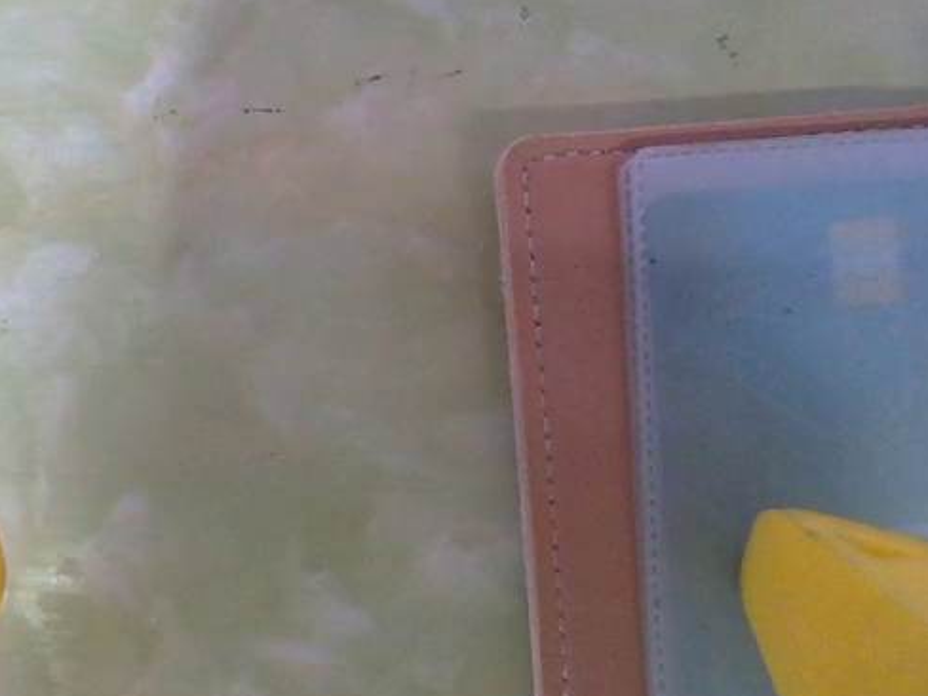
The gripper should point straight at the blue VIP card at 799,267. How far must it move in each in-plane direction?
54 millimetres to the right and 27 millimetres up, roughly.
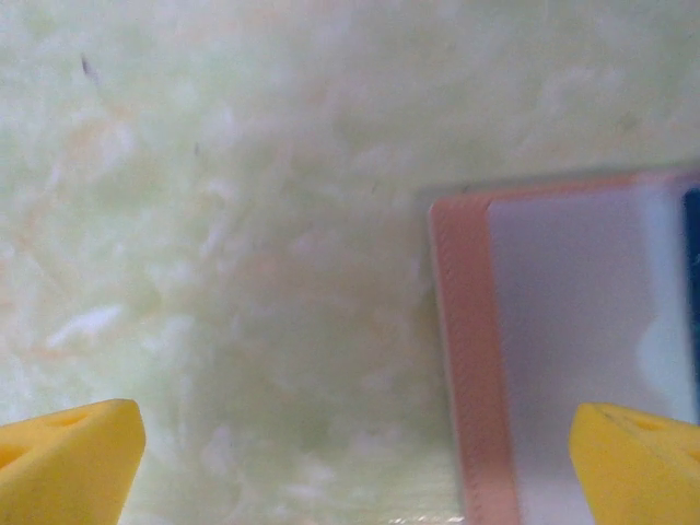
The gripper should point straight at the card holder at 562,276. How far must it move in each in-plane direction?
61 millimetres to the right and 7 millimetres up, roughly.
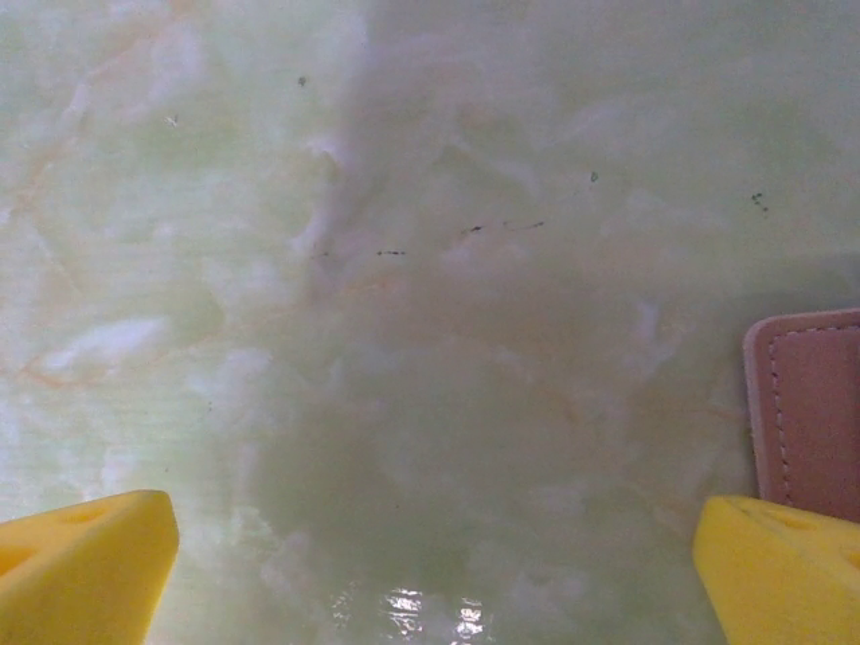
The gripper should point straight at the brown card holder at 801,356. How far must it move in each in-plane direction?
62 millimetres to the right and 24 millimetres up, roughly.
